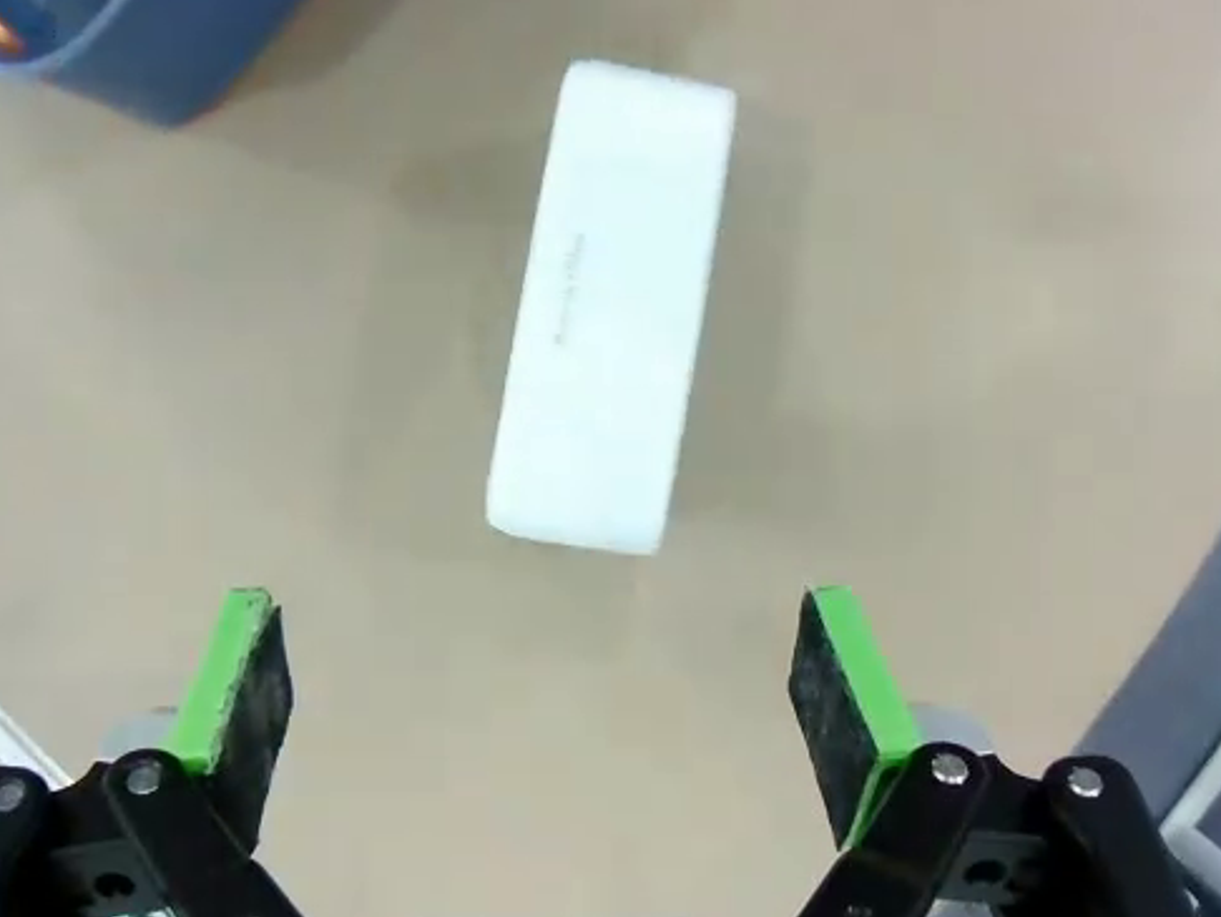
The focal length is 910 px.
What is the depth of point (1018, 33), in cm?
30.7
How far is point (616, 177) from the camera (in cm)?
23.9
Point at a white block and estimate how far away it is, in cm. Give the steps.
Location: (636, 172)
Edge pixels: (571, 544), (652, 73)
Span in the image = √((652 - 571)² + (544 - 73)²) = 478 px
Real span ≈ 13.0 cm
Distance from the camera = focal length × real span / span in the image = 910 × 13.0 / 478 = 24.7 cm
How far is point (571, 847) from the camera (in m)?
0.303
